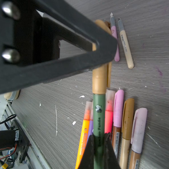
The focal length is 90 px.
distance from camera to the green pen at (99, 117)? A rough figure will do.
I'd estimate 3 in.
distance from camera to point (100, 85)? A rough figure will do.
I'd estimate 3 in.
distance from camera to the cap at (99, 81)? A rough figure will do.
I'd estimate 3 in.
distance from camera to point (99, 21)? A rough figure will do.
I'd estimate 3 in.
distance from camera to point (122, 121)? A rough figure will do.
I'd estimate 6 in.
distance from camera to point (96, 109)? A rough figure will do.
I'd estimate 3 in.
